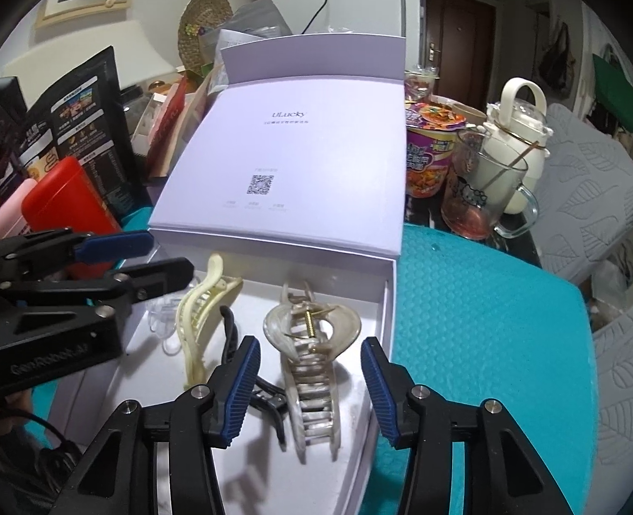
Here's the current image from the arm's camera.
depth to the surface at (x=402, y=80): 22.9 cm
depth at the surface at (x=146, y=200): 31.1 cm
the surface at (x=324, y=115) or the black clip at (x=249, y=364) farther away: The surface at (x=324, y=115)
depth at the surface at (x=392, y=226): 16.8 cm
